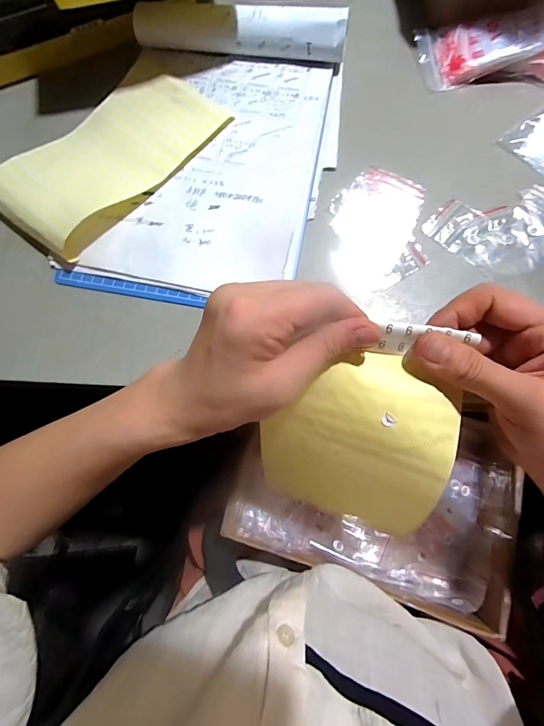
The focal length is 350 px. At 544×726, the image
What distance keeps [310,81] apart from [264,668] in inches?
18.66

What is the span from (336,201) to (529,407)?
23.0 cm

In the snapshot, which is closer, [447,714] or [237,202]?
[447,714]

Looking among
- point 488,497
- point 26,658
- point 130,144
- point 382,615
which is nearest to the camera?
point 26,658

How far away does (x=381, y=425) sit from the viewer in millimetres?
216

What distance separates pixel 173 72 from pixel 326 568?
0.491 metres

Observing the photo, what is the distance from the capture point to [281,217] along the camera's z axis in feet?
1.007

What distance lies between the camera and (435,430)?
0.700 feet

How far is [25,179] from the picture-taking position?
30.4 cm

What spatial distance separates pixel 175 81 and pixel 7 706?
0.507m

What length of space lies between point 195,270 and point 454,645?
38.2 centimetres

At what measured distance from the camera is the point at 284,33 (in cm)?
31.6

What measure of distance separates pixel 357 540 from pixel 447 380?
0.234 meters

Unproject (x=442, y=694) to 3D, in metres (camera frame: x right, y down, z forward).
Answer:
(0.100, 0.191, 0.222)

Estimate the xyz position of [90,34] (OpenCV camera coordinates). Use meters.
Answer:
(-0.197, -0.358, 0.352)

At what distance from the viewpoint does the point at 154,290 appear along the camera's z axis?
0.303m

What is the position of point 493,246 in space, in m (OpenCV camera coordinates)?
(0.196, -0.105, 0.299)

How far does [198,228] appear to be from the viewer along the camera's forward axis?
31.0 centimetres

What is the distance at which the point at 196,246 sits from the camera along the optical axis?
307mm

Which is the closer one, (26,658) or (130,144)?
(26,658)

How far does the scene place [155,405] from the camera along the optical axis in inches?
8.51

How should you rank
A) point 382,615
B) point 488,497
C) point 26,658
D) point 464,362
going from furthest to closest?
point 488,497
point 382,615
point 26,658
point 464,362

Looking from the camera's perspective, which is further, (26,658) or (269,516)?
(269,516)
